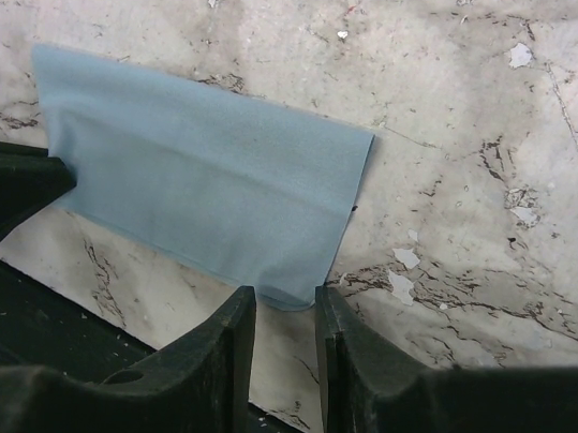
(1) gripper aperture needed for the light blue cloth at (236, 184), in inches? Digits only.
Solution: 2.6
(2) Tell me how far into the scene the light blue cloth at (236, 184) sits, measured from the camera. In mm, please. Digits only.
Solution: 154
